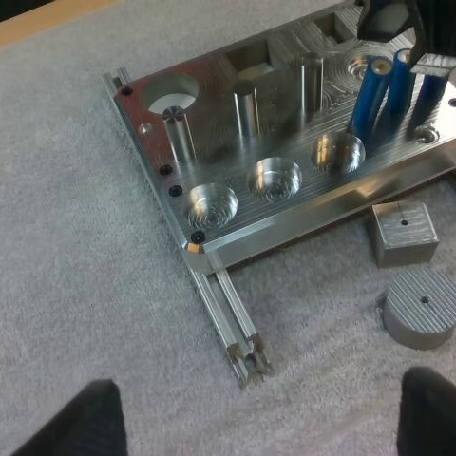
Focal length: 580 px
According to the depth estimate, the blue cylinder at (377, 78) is 40.1 centimeters from the camera.
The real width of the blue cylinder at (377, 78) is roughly 1.7 centimeters.
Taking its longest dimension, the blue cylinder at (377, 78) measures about 5.9 centimeters.
